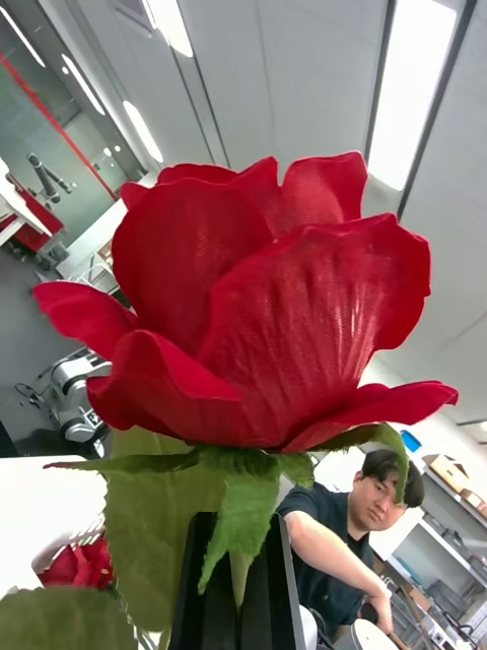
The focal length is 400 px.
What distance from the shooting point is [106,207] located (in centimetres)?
736.4

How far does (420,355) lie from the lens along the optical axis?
4773 millimetres

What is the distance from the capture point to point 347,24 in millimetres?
2174

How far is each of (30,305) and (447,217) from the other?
14.189 ft

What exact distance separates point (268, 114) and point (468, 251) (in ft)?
6.429

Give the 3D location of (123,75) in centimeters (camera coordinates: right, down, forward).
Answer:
(-147.0, -311.3, 490.9)

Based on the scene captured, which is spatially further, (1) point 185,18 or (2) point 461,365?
(2) point 461,365

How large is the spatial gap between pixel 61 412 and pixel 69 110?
5769 mm

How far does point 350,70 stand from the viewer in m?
2.403

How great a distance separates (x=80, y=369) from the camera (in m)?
2.000

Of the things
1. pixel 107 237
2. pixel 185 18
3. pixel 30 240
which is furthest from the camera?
pixel 107 237

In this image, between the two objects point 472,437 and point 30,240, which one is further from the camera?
point 30,240

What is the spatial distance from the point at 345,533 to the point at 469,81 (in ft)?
6.967

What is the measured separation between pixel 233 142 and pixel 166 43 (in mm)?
1065

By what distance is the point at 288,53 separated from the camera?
2.666 meters

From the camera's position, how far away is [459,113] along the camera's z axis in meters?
2.091

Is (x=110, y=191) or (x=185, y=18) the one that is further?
(x=110, y=191)

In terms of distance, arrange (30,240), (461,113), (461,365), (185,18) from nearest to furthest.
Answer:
(461,113) < (185,18) < (461,365) < (30,240)

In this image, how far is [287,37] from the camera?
2.564m

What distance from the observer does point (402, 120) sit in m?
2.290

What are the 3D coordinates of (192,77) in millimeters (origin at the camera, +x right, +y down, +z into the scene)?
(-472, -2388, 3801)

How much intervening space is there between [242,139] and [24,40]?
3.801m

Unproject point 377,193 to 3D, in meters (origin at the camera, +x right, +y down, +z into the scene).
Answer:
(1.042, -1.007, 3.025)
